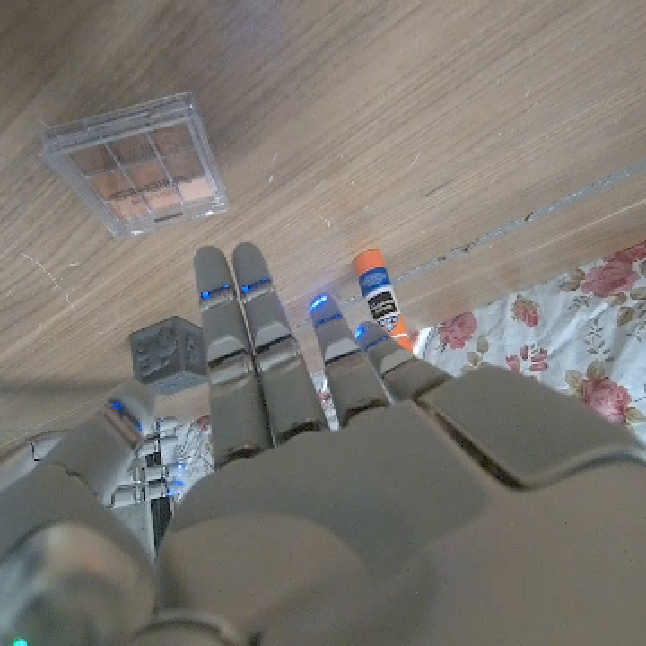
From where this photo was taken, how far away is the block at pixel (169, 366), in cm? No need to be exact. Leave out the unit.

38

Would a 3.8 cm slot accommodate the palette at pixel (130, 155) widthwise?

No

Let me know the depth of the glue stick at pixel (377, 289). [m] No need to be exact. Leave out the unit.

0.35

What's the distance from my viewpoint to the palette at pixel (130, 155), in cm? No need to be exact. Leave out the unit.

19

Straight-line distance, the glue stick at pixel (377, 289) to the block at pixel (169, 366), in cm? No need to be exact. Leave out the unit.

20

